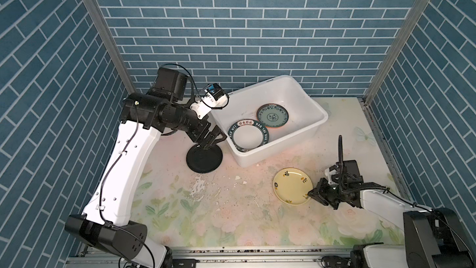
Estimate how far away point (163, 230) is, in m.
0.830
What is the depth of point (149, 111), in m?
0.451
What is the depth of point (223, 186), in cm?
93.6
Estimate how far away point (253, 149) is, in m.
0.868
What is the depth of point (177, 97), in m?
0.546
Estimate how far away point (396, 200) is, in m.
0.552
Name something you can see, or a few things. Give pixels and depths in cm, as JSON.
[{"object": "green rim plate", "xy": [247, 135], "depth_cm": 106.8}]
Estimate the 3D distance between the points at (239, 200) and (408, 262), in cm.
54.9
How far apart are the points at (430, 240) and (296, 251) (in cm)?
47.1
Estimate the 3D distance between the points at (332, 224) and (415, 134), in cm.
47.6
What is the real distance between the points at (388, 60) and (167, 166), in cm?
106.3
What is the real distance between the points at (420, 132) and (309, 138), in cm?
41.4
